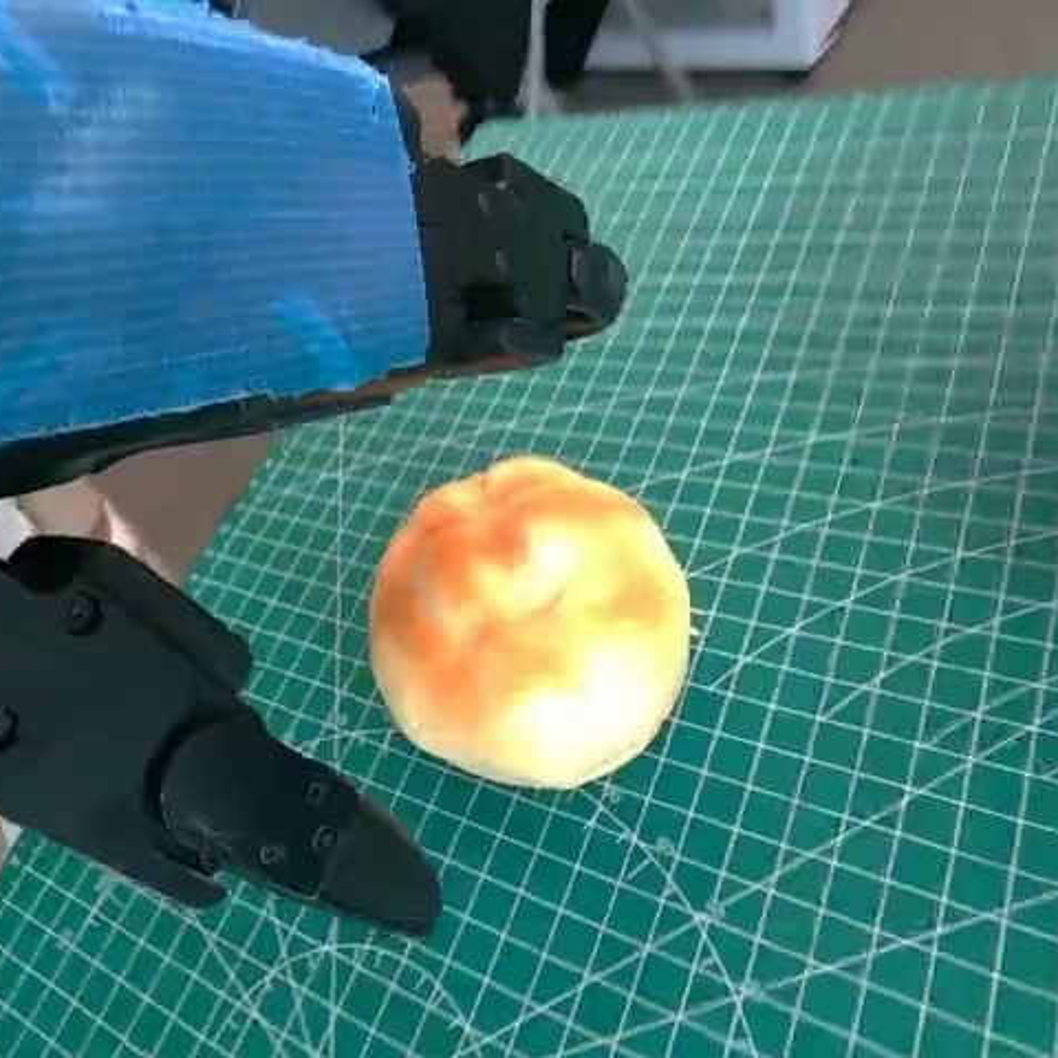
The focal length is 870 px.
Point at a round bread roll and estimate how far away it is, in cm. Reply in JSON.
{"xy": [534, 620], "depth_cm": 18.0}
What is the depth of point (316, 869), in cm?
10.1
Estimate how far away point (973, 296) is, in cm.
23.7
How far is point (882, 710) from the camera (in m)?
0.186
